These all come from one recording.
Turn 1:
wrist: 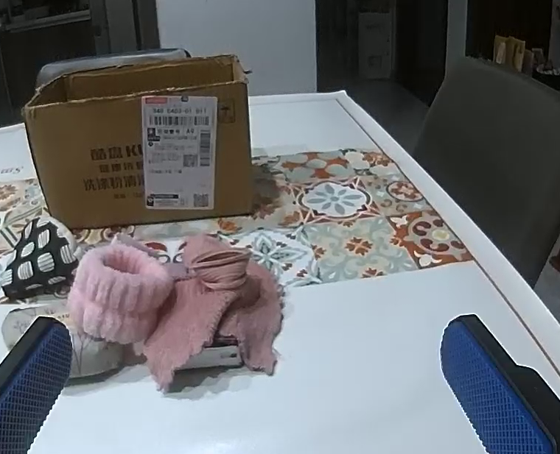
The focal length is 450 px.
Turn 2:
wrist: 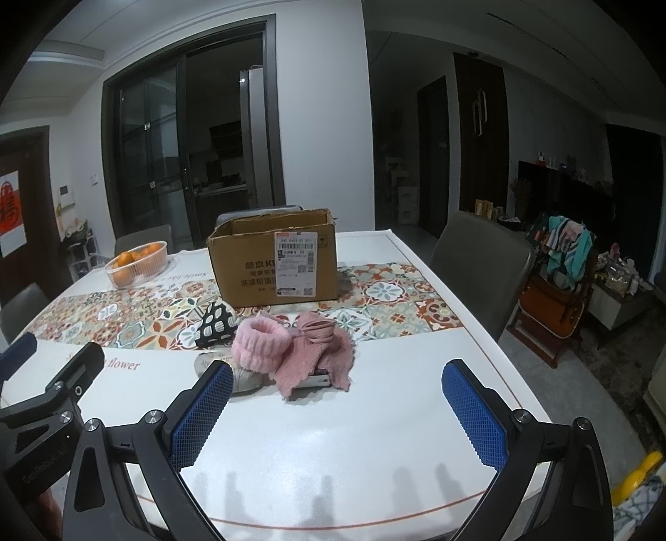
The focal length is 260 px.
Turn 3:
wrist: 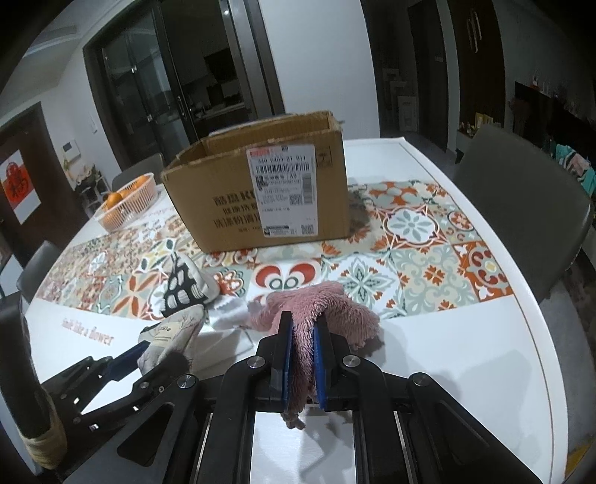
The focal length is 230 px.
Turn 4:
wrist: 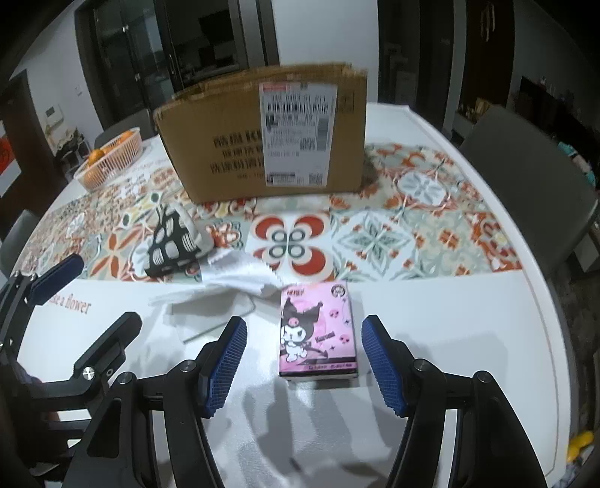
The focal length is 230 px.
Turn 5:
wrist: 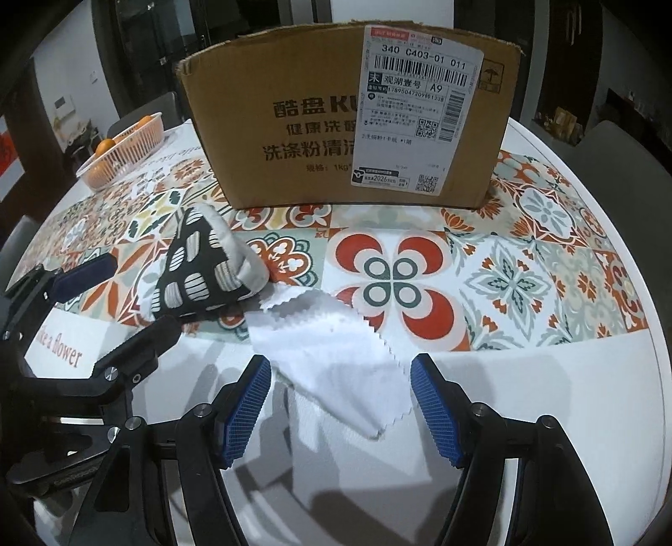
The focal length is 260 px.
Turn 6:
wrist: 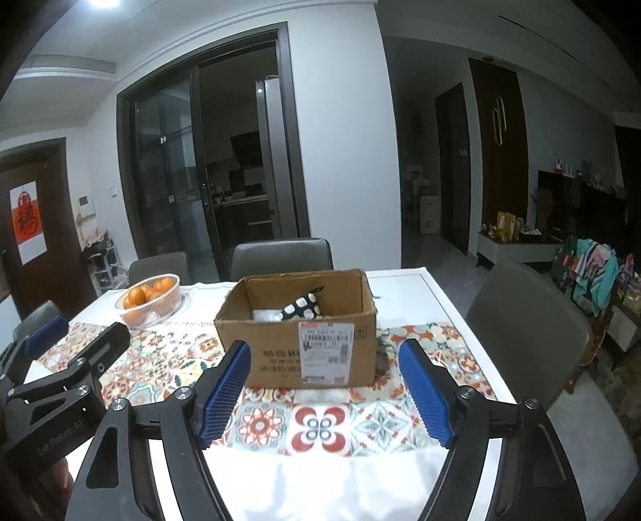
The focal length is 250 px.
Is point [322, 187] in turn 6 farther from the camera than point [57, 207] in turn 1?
Yes
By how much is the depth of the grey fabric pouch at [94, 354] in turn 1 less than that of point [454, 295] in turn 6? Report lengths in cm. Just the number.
162.4
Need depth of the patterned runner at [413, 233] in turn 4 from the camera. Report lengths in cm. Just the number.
23.5
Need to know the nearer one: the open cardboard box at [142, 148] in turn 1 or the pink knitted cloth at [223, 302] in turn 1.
pink knitted cloth
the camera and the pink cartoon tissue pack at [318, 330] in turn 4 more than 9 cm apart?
Yes
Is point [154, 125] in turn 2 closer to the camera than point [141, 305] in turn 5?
No
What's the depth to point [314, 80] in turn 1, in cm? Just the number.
170.2
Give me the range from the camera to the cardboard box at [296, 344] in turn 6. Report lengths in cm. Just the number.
33.7
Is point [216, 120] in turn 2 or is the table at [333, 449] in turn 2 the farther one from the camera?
point [216, 120] in turn 2
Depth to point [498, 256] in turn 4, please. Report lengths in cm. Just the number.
20.4
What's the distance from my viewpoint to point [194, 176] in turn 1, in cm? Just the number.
46.5
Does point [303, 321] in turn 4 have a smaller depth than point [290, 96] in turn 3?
Yes
